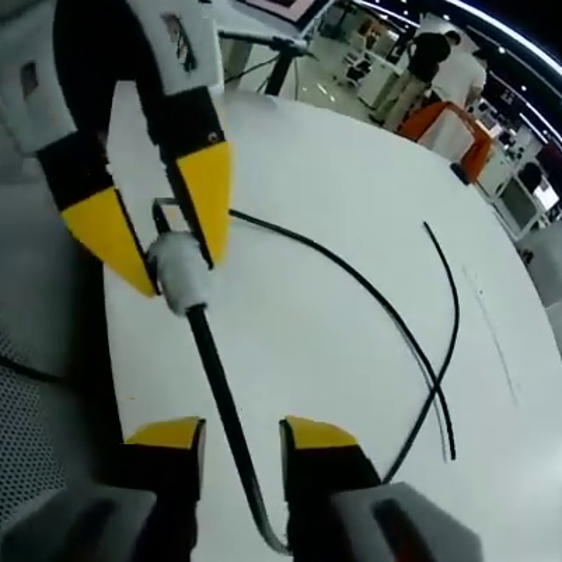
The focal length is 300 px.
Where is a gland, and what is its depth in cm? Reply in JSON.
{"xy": [177, 266], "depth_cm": 10.3}
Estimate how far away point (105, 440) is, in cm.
16.9
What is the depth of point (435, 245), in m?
0.435
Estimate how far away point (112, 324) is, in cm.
20.8
